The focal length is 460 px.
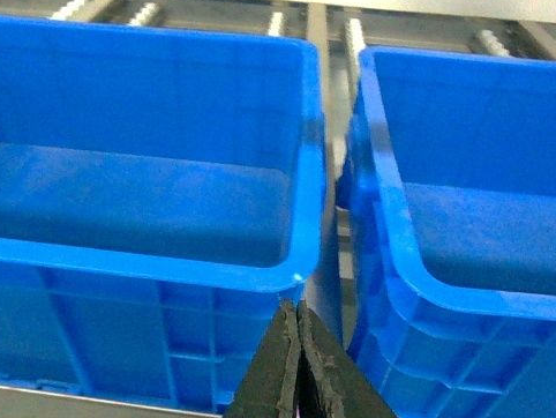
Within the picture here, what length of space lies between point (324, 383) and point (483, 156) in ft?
1.707

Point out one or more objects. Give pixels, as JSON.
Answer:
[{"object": "blue box", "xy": [104, 256]}]

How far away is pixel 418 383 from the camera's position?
279mm

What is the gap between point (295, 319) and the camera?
91 millimetres

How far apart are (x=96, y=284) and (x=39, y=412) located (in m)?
0.171

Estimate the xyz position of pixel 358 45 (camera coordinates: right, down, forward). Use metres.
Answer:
(0.156, -0.321, 0.915)

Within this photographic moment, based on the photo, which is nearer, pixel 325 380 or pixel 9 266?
pixel 325 380

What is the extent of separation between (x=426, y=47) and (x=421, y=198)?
0.655 m

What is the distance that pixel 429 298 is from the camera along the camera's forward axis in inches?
8.71

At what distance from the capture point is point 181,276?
0.221m

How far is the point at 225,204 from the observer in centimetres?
51.0

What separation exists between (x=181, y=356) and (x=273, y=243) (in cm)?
21.7

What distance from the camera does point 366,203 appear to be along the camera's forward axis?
33.8 centimetres

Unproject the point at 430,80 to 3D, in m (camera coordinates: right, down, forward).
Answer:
(0.155, -0.131, 0.477)

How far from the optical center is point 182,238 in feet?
1.547

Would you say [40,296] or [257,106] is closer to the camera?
[40,296]

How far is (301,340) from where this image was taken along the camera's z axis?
0.085m

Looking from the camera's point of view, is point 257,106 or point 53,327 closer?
point 53,327
